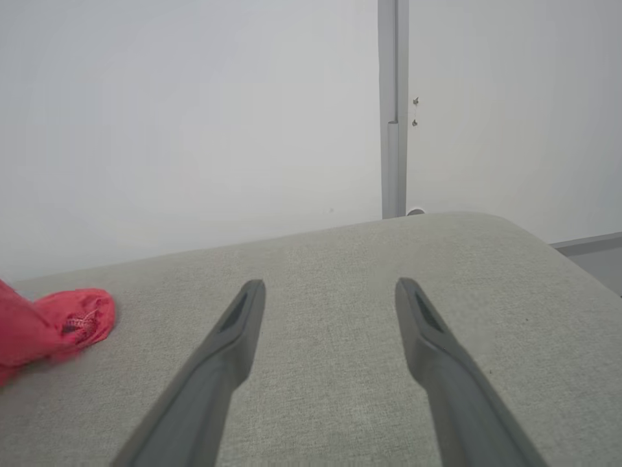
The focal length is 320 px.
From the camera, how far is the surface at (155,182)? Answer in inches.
22.2 in
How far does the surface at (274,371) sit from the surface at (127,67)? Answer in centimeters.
49.0 cm
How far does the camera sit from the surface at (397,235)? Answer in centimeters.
41.8 cm
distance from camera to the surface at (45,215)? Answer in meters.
0.563 m
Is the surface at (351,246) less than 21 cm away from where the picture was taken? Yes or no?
no
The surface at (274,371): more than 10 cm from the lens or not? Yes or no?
yes
